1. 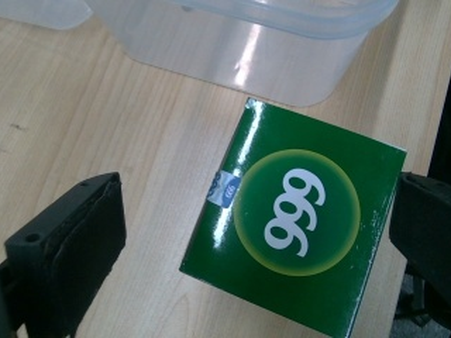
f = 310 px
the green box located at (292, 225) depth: 13.1 cm
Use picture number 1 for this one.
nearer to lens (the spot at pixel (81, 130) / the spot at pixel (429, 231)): The spot at pixel (429, 231)
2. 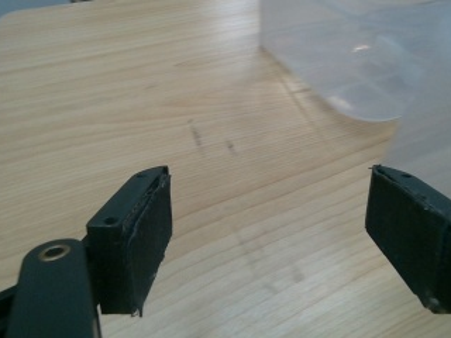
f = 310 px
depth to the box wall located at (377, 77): 27.4 cm
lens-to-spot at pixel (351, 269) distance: 16.2 cm
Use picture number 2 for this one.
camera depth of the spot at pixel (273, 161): 21.4 cm
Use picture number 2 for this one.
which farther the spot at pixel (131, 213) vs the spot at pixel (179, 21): The spot at pixel (179, 21)
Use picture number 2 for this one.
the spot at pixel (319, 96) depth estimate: 26.1 cm
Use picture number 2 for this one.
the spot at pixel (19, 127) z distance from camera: 24.0 cm
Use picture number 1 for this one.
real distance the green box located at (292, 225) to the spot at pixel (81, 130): 18.3 cm
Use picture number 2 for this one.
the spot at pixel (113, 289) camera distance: 7.2 cm
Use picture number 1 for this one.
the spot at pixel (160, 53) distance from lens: 21.5 cm
